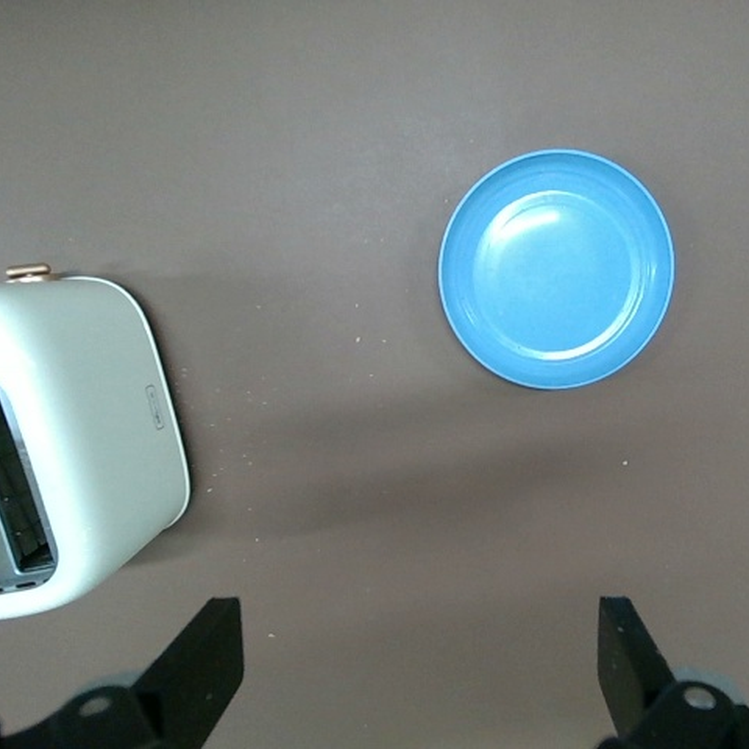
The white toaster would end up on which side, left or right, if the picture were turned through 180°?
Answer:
right
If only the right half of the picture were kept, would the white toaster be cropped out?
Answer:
yes
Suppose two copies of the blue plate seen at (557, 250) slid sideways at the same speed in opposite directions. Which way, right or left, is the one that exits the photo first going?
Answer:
right
